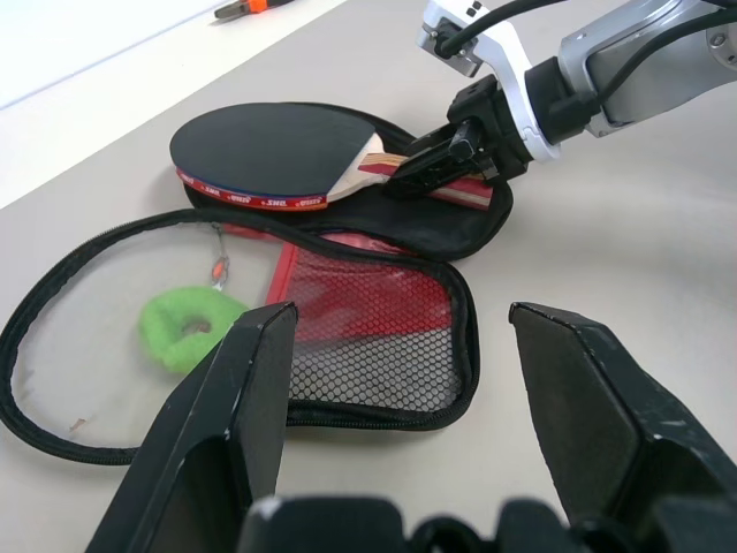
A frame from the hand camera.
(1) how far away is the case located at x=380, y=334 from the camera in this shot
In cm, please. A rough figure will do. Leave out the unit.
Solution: 22
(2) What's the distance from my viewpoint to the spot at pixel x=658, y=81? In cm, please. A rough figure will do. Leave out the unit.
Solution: 22
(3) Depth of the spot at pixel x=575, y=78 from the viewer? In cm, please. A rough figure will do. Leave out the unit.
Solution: 23
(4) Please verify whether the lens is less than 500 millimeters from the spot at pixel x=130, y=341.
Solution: yes
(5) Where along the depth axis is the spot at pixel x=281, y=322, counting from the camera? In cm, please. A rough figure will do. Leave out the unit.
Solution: 9
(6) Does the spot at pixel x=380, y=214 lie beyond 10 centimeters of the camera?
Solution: yes
